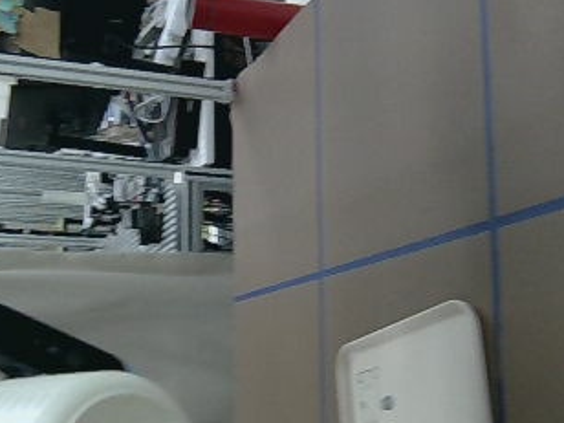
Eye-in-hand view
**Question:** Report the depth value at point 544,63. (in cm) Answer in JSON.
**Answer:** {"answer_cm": 72.4}

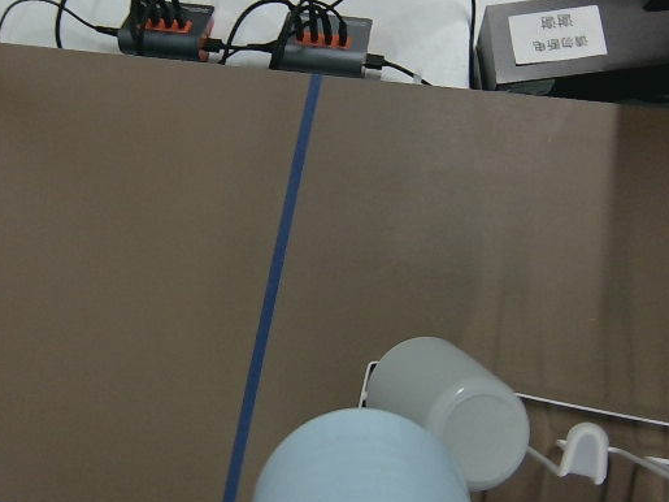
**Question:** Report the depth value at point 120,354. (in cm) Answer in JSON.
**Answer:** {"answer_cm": 49.2}

